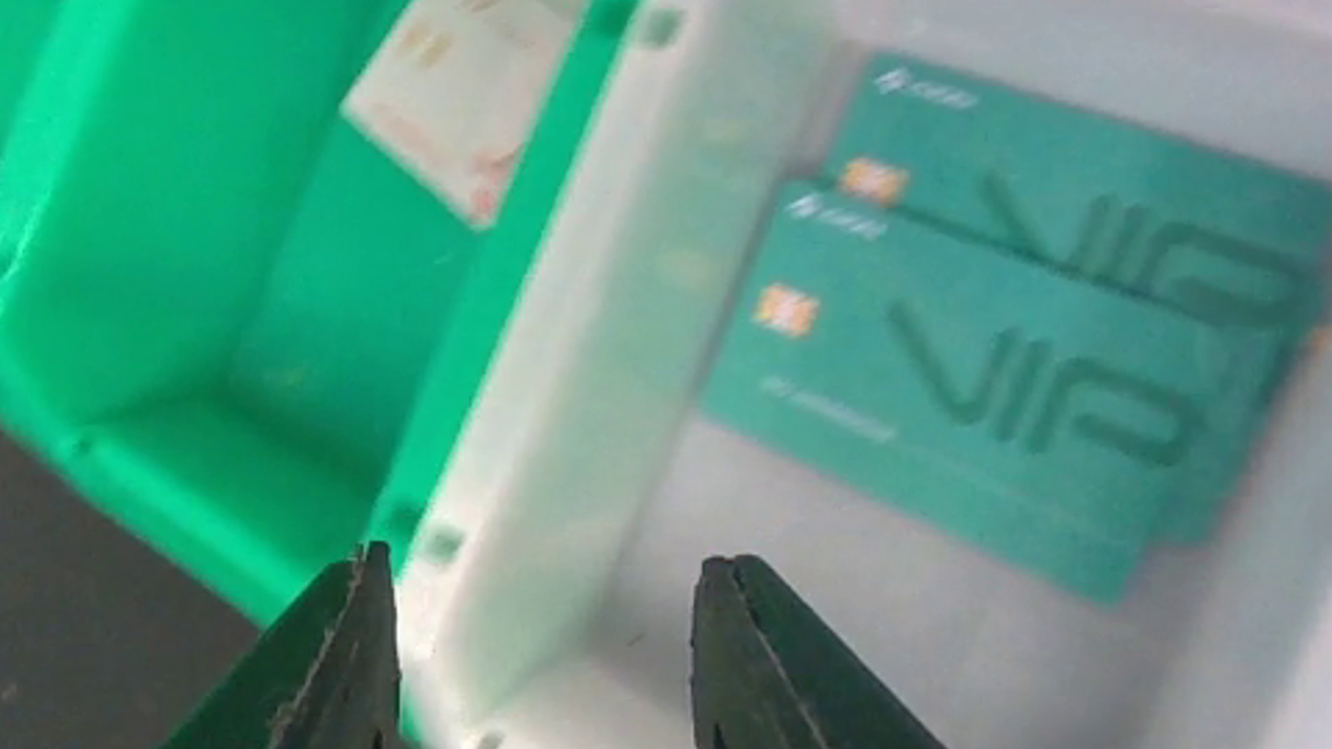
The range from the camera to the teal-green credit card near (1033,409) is 20 centimetres.
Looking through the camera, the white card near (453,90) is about 27 centimetres away.
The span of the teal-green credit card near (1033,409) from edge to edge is 5 centimetres.
